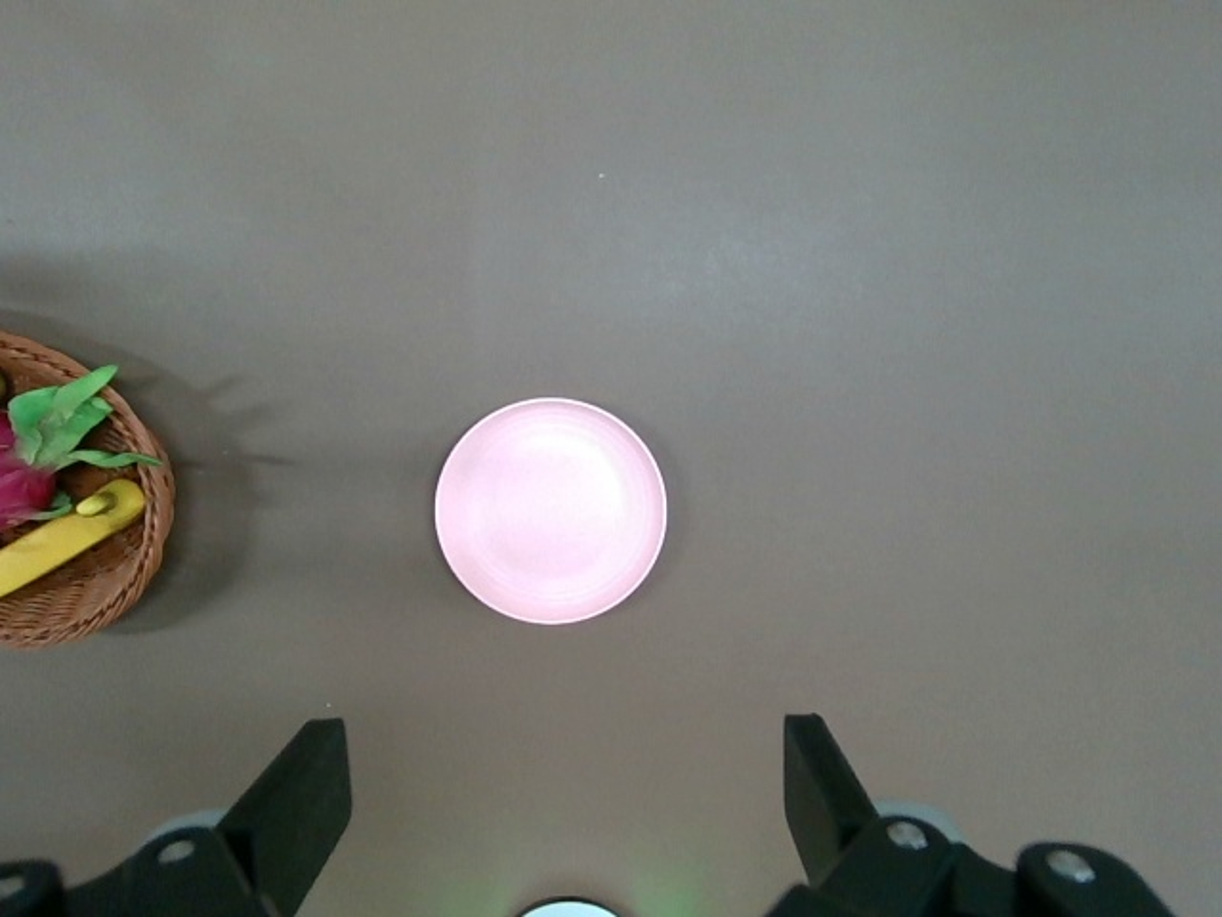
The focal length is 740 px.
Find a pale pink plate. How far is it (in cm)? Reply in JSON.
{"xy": [550, 509], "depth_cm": 64.8}
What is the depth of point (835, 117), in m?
0.614
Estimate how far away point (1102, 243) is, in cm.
63.8
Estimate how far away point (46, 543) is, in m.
0.564
